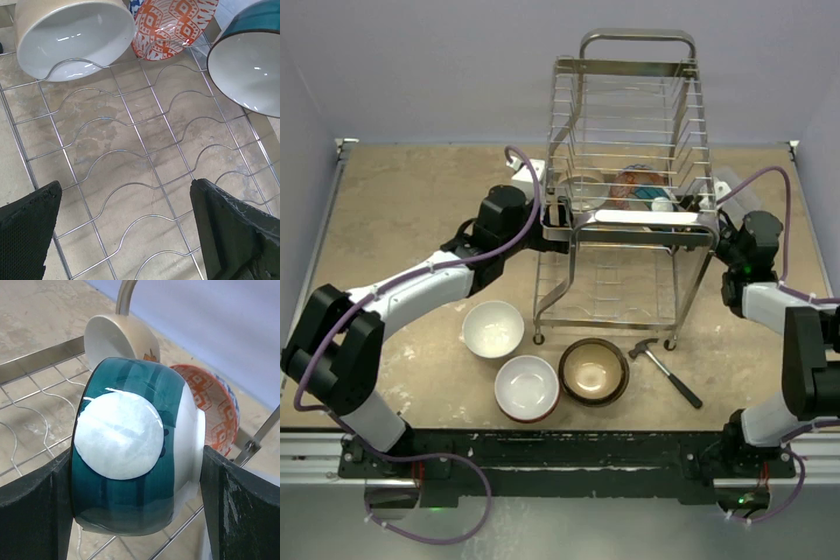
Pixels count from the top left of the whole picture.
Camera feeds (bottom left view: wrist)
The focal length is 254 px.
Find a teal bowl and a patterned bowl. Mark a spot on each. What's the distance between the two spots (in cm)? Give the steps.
Teal bowl: pixel (129, 472), depth ≈ 11.5 cm
Patterned bowl: pixel (214, 405), depth ≈ 30.4 cm
Offset in the image plane ≈ 10.2 cm
Depth offset = 30.4 − 11.5 = 18.9 cm
Straight-line distance = √(offset in the image plane² + depth offset²) = √(10.2² + 18.9²) = 21.5 cm
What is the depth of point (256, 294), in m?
0.402
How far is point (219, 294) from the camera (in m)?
0.441
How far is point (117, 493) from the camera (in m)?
0.117
